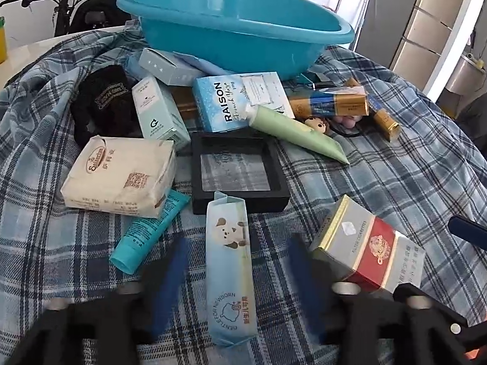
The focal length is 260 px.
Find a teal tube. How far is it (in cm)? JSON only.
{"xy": [149, 231], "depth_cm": 15.5}
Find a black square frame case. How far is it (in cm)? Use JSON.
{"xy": [238, 174], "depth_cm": 21.9}
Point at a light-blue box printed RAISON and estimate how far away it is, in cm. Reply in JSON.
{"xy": [226, 103], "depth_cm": 23.3}
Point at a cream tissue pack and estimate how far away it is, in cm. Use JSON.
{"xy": [121, 177], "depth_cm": 16.4}
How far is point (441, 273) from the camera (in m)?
0.17
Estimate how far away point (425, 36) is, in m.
1.26
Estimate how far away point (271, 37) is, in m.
0.22
